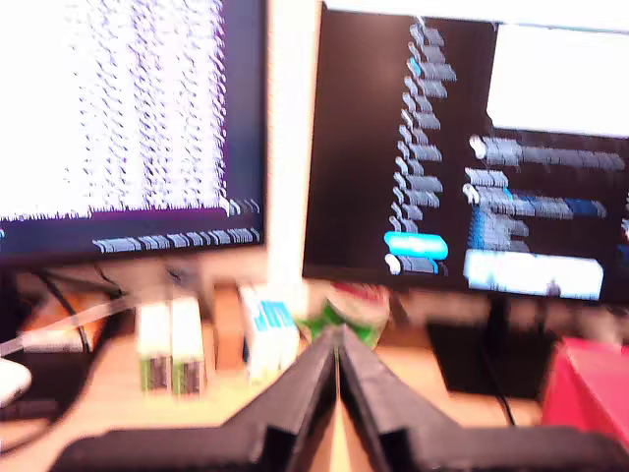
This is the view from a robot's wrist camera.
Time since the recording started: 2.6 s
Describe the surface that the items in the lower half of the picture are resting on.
They are on a light brown, wood-coloured desk or table.
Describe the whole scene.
Two large screens stand side by side, the left one showing rows of dark marks on a bright background and the right one showing a mostly dark display with a bright blue highlight. Small boxes, cables and other blurry items sit beneath them, and a red object is at the lower right. Dark gripper fingers reach in from the bottom of the blurry photo.
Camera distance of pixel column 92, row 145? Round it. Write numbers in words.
forty-four centimetres
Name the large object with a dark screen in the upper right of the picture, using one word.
Monitor
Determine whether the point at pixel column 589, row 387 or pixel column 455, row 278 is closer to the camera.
the point at pixel column 589, row 387
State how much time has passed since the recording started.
2.6 seconds have passed since the recording started.
